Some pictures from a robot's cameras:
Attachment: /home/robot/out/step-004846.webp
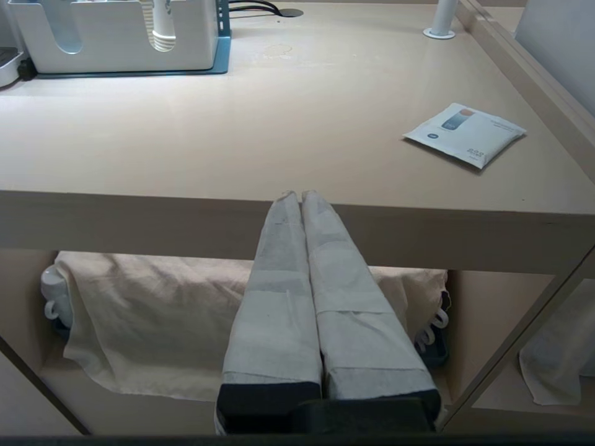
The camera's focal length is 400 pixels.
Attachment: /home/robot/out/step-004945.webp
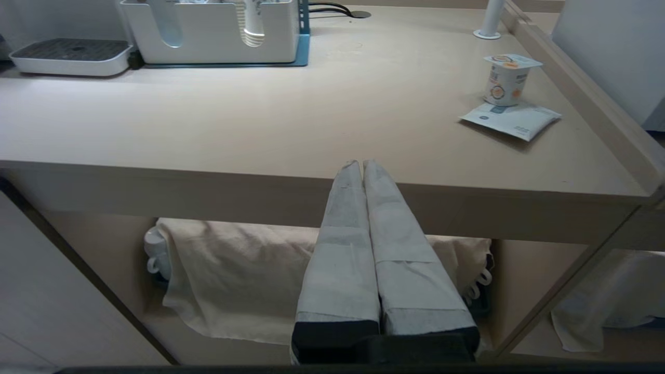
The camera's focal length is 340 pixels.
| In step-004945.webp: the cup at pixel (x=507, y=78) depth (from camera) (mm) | 478 |
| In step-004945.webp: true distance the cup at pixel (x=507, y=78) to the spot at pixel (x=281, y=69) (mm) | 363 |
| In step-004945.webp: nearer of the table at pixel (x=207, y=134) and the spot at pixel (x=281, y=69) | table at pixel (x=207, y=134) |
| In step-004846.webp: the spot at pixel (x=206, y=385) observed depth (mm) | 758 |
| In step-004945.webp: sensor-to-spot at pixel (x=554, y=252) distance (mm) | 534 |
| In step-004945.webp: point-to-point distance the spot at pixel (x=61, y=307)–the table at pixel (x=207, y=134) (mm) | 576 |
